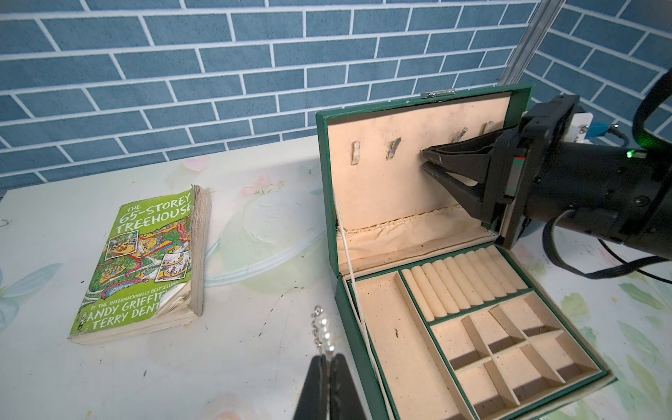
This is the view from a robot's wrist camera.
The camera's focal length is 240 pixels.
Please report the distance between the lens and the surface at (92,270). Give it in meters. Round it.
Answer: Depth: 0.33 meters.
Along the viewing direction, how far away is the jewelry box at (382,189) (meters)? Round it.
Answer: Depth: 0.26 meters.
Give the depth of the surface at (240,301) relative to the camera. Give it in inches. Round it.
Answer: Depth: 12 inches.
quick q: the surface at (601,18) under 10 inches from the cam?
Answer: no
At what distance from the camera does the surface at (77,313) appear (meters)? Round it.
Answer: Looks like 0.29 meters.
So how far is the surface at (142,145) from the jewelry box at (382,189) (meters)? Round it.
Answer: That's roughly 0.49 meters.
